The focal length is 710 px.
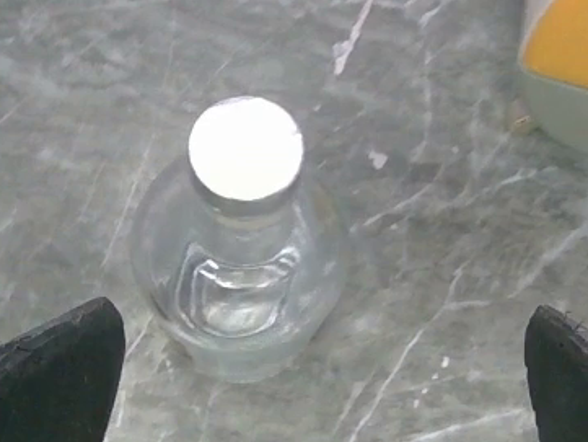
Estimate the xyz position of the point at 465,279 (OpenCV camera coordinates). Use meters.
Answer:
(0.108, 0.037, 0.437)

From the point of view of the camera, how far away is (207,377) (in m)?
0.408

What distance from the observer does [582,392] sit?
108mm

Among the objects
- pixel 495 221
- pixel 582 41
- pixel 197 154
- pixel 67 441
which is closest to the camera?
pixel 67 441

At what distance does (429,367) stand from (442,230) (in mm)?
87

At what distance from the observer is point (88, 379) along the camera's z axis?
13.2 cm

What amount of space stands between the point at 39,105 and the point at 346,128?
192 mm

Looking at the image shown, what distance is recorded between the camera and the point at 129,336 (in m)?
0.412

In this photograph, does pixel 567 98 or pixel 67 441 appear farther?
pixel 567 98

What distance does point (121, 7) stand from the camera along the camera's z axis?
474 mm

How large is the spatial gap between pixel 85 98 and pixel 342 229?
0.181m

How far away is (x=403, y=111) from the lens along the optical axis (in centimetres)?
46.8

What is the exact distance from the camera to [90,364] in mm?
133

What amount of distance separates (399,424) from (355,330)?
0.200 feet

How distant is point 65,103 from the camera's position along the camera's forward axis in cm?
45.0

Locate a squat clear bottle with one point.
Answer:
(235, 260)

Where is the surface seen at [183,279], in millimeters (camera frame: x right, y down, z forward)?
(-41, 22, 272)

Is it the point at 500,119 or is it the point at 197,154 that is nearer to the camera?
the point at 197,154
